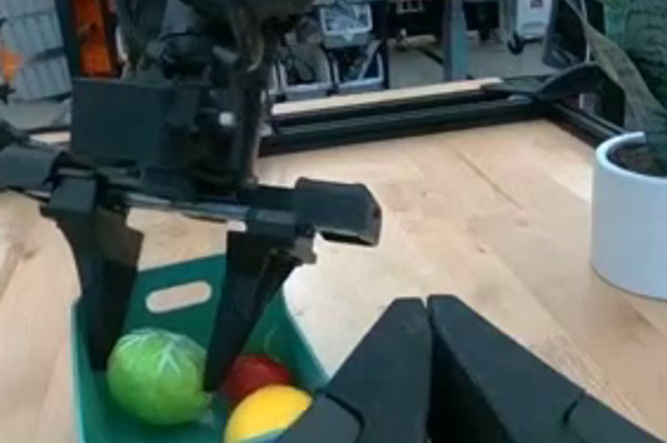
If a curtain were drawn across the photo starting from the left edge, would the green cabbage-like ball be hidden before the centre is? yes
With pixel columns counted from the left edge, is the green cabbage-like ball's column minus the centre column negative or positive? negative
